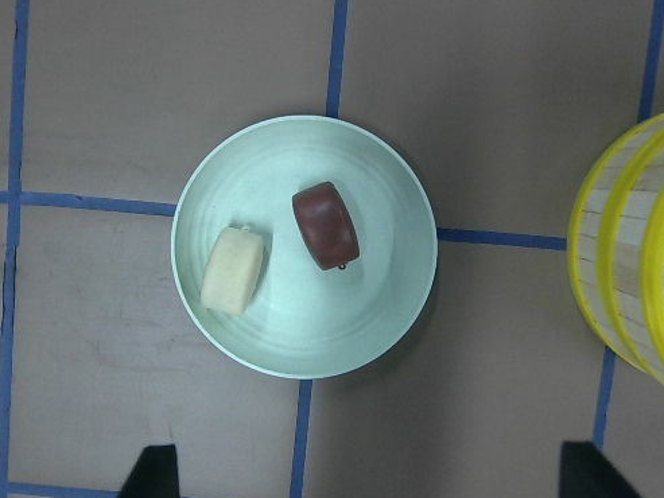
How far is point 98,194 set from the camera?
483 millimetres

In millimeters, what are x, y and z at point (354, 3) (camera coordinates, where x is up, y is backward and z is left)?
(188, -471, -17)

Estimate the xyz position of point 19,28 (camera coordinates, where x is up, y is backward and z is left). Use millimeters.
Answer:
(169, -467, 239)

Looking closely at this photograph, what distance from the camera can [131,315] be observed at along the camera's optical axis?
49.5cm

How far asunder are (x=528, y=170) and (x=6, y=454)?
1.570 feet

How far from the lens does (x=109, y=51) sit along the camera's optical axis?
470mm

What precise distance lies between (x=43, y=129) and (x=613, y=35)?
44.6cm

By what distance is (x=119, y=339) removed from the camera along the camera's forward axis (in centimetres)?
49.7

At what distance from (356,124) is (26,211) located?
0.879ft

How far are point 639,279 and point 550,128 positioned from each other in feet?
0.497

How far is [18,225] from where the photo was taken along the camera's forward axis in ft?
1.590

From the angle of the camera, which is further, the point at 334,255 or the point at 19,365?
the point at 19,365

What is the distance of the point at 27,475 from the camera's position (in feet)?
1.674

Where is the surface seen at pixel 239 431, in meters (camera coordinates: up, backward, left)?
(-0.148, -0.509, 0.076)

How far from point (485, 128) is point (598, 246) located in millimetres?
124

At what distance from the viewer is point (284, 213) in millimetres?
485

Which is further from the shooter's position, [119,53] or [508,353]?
[508,353]

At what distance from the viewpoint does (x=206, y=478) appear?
0.514 m

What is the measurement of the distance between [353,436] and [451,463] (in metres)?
0.084

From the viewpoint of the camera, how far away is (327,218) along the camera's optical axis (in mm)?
448
